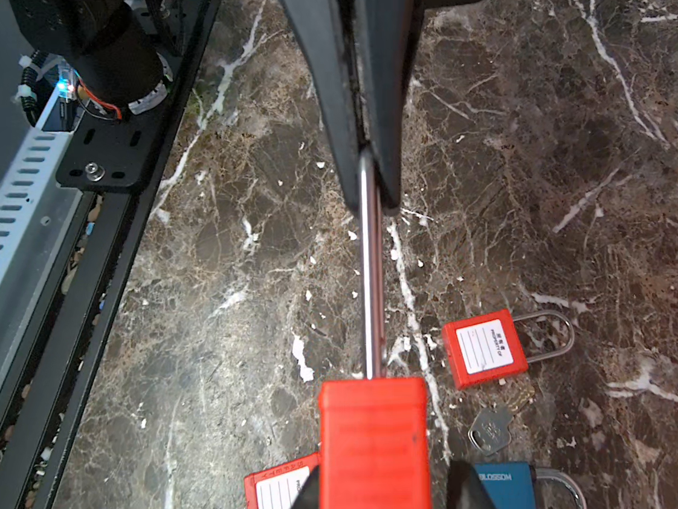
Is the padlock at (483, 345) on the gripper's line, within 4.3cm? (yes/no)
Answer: No
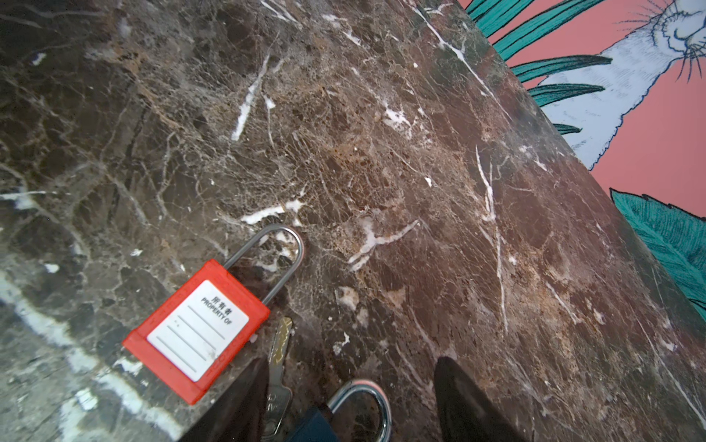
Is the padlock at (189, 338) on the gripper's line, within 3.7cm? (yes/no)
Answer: No
